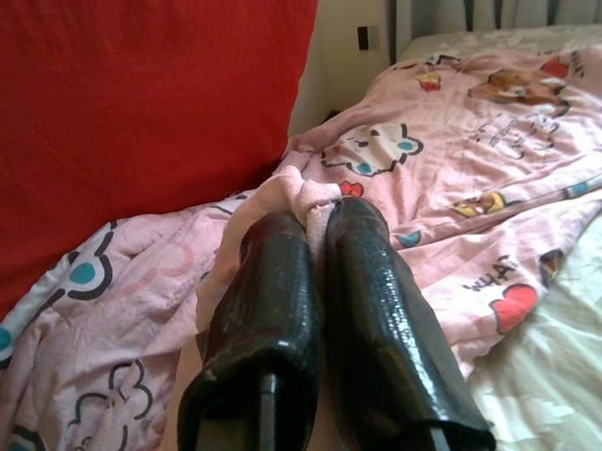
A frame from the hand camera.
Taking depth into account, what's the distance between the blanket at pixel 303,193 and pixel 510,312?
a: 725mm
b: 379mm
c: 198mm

b

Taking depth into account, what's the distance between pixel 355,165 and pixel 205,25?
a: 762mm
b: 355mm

b

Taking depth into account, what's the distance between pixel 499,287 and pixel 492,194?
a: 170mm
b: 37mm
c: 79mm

a

